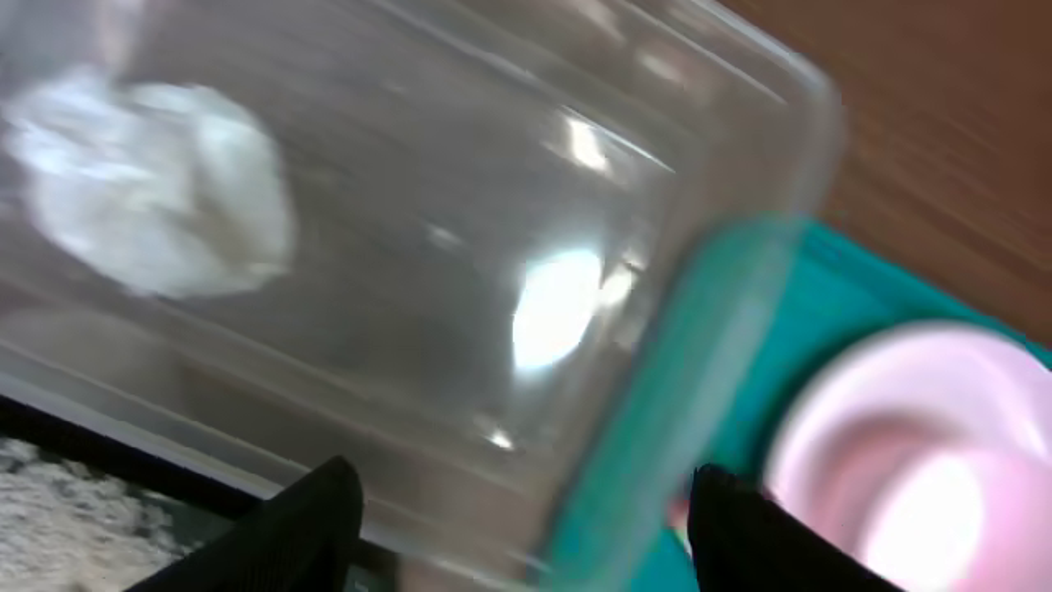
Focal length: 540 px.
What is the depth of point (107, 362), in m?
0.236
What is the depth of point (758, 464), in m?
0.276
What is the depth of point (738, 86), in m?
0.271
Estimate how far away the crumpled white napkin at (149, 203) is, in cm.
21.5
